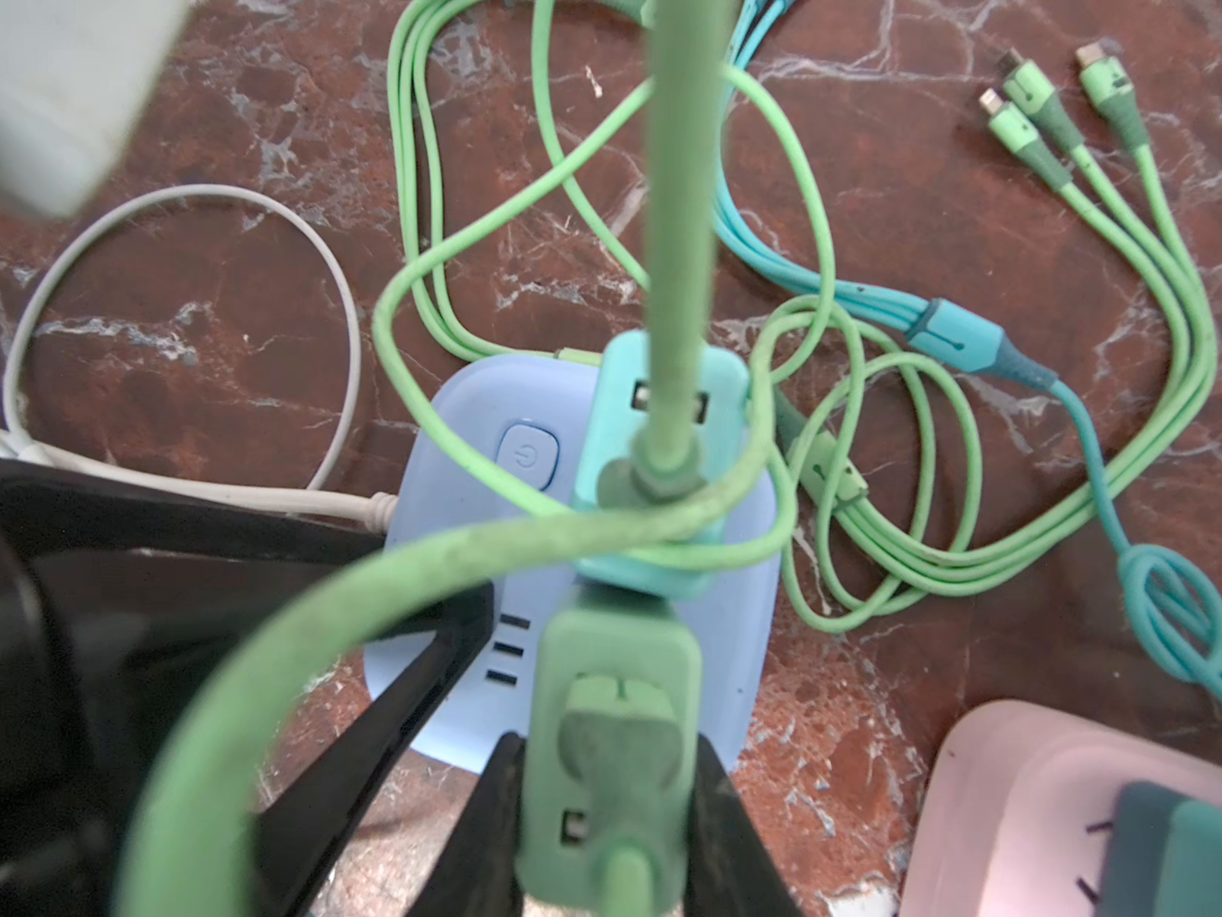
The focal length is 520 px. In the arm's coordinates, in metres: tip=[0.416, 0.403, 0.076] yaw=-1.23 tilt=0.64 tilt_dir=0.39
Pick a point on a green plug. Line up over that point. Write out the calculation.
Green plug: at (616, 675)
Going straight down, the gripper lands at: (589, 757)
Offset right in the picture ≈ 0.005 m
Offset up in the picture ≈ 0.017 m
Picture right, in the arm's axes = (cos(yaw), sin(yaw)) = (cos(-1.23), sin(-1.23)) = (0.334, -0.942)
Picture up, in the arm's axes = (-sin(yaw), cos(yaw)) = (0.942, 0.334)
Move = offset right × picture right + offset up × picture up = 0.005 × (0.334, -0.942) + 0.017 × (0.942, 0.334) = (0.018, 0.001) m
Target = tip + move = (0.416, 0.403) + (0.018, 0.001) = (0.434, 0.404) m
Length of the move = √(0.018² + 0.001²) = 0.018 m
Already lined up (within 0.02 m)? 0.018 < 0.02, so yes
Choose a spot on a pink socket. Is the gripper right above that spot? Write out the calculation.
Pink socket: at (1055, 794)
Going straight down, the gripper lands at: (589, 757)
Offset right in the picture ≈ 0.109 m
Offset up in the picture ≈ -0.019 m
Picture right, in the arm's axes = (cos(yaw), sin(yaw)) = (cos(-1.23), sin(-1.23)) = (0.334, -0.942)
Picture up, in the arm's axes = (-sin(yaw), cos(yaw)) = (0.942, 0.334)
Move = offset right × picture right + offset up × picture up = 0.109 × (0.334, -0.942) + (-0.019) × (0.942, 0.334) = (0.019, -0.109) m
Target = tip + move = (0.416, 0.403) + (0.019, -0.109) = (0.435, 0.294) m
Length of the move = √(0.019² + (-0.109)²) = 0.111 m
Lined up (within 0.02 m)? 0.111 ≥ 0.02, so no
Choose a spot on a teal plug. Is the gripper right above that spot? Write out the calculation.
Teal plug: at (721, 382)
Going straight down, the gripper lands at: (589, 757)
Offset right in the picture ≈ 0.023 m
Offset up in the picture ≈ 0.060 m
Picture right, in the arm's axes = (cos(yaw), sin(yaw)) = (cos(-1.23), sin(-1.23)) = (0.334, -0.942)
Picture up, in the arm's axes = (-sin(yaw), cos(yaw)) = (0.942, 0.334)
Move = offset right × picture right + offset up × picture up = 0.023 × (0.334, -0.942) + 0.060 × (0.942, 0.334) = (0.064, -0.002) m
Target = tip + move = (0.416, 0.403) + (0.064, -0.002) = (0.480, 0.401) m
Length of the move = √(0.064² + (-0.002)²) = 0.064 m
Lined up (within 0.02 m)? 0.064 ≥ 0.02, so no
